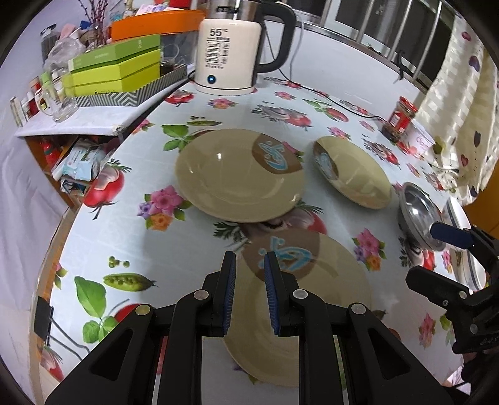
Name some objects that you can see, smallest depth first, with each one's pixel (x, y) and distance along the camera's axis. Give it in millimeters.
- beige plate: [321, 266]; 173 mm
- beige plate: [238, 175]; 222 mm
- beige plate: [351, 170]; 268 mm
- zigzag patterned tray: [134, 98]; 292 mm
- green box: [132, 83]; 293 mm

